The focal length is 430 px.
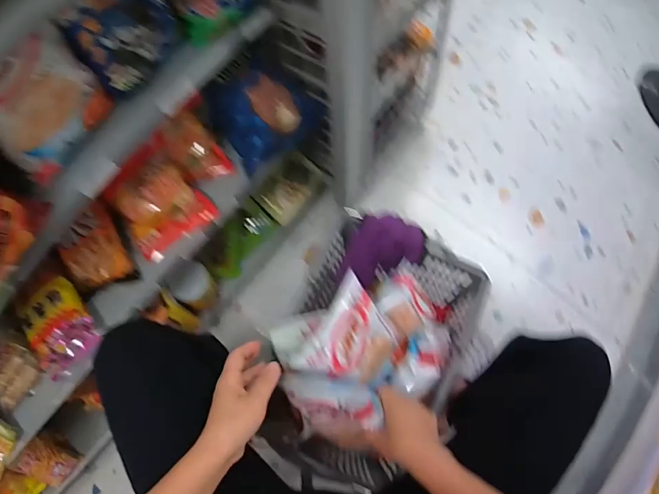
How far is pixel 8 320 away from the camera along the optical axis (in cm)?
52.7

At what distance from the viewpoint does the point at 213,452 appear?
377 mm

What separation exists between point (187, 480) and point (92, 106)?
436 mm

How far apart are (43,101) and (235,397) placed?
39.4 centimetres

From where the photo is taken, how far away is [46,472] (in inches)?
25.54

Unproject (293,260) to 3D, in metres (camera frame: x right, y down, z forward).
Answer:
(-0.087, 0.034, 1.040)

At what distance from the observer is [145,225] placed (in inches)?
24.60

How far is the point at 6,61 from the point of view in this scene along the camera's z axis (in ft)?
1.06

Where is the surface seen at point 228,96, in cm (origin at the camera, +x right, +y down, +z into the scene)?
(-15.2, -23.5, 62.2)

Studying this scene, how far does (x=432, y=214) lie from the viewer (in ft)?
3.45

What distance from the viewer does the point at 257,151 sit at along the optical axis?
674mm

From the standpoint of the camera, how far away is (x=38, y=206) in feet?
1.43

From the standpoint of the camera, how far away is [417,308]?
75.1 cm

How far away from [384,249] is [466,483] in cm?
47.5

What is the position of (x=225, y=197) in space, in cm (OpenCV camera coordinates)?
(-17.1, -8.3, 68.9)
